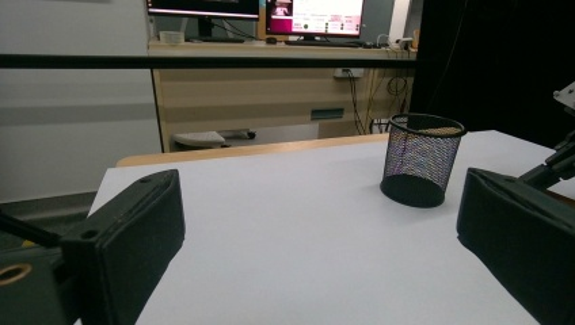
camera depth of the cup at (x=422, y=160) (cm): 34.4
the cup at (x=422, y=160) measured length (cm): 12.8
